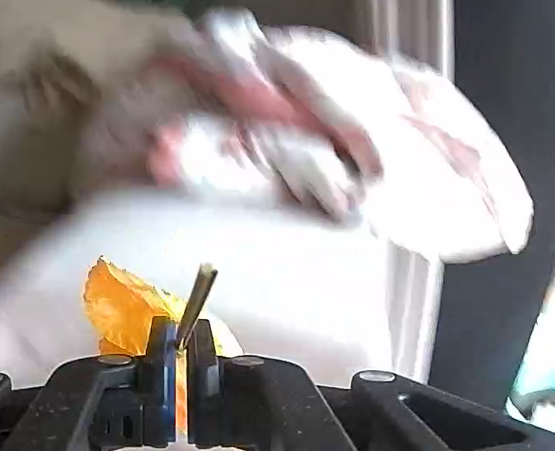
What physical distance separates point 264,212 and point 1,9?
2.199 feet

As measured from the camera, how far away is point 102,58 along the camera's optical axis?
33.83 inches

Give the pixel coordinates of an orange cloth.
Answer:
[121,306]

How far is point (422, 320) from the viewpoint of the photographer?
2.653 feet

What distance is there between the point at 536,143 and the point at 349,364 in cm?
65.3

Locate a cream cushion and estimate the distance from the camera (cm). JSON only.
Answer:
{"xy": [40, 36], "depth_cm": 84.6}

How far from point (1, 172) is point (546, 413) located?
4.230 feet

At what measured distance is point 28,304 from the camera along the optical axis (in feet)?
1.189

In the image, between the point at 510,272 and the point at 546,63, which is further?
the point at 510,272

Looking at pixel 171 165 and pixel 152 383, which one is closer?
pixel 152 383

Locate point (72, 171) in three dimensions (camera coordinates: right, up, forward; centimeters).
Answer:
(-34.2, 8.9, 95.0)

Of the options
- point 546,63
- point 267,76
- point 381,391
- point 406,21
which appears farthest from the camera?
point 546,63

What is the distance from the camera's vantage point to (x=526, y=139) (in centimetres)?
85.0

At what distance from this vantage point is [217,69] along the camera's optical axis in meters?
0.563

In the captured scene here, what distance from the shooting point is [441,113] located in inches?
23.46

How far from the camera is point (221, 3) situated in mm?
1058

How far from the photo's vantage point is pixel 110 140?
0.656m

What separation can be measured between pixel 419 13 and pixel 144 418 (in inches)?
28.70

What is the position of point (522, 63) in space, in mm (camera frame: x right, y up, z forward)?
(370, 231, 805)
